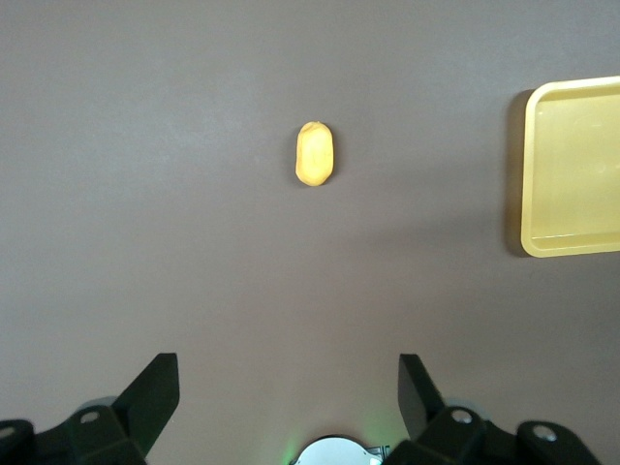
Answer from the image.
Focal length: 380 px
If I want the fingers aimed exactly at the potato at <317, 154>, how do I shift them without going forward, in cm? No need to be exact. Reply in plain English.
Answer:
2 cm right and 14 cm up.
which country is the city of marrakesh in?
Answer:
morocco
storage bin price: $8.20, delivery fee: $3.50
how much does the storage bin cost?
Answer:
the storage bin costs $8.20.
How far forward is the potato at <317, 154>, measured from the fingertips along where the gripper points, in cm? No need to be exact. Reply in plain English.
Answer:
Around 38 cm to go.
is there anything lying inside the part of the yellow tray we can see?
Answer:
no, it looks empty
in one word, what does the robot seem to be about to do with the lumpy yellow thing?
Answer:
grasping
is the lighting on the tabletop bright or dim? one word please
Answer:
bright
